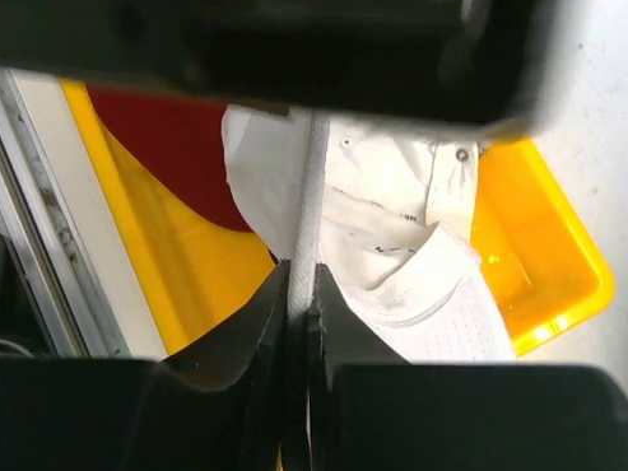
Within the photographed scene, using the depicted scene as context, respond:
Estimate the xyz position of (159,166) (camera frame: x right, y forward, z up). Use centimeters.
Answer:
(-10.1, 32.9, 4.6)

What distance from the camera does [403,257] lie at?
9.82 inches

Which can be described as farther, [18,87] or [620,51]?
[620,51]

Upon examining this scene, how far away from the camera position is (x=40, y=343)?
323 millimetres

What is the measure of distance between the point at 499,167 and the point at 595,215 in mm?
96

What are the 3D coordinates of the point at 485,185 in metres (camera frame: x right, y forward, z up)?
(0.123, 0.352, 0.036)

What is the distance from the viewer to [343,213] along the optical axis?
0.307 metres

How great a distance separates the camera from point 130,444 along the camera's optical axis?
0.032 metres

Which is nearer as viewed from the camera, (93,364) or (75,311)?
(93,364)

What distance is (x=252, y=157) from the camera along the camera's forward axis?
199 millimetres

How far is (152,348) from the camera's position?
0.329 metres

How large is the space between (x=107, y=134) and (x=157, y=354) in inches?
5.63

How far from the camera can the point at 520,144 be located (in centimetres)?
30.5

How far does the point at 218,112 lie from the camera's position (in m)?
0.334

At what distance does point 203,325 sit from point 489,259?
0.659ft

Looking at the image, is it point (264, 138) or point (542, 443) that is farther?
point (264, 138)

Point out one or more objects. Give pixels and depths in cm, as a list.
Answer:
- dark red cap [170, 138]: 32.5 cm

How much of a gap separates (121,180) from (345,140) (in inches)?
5.60
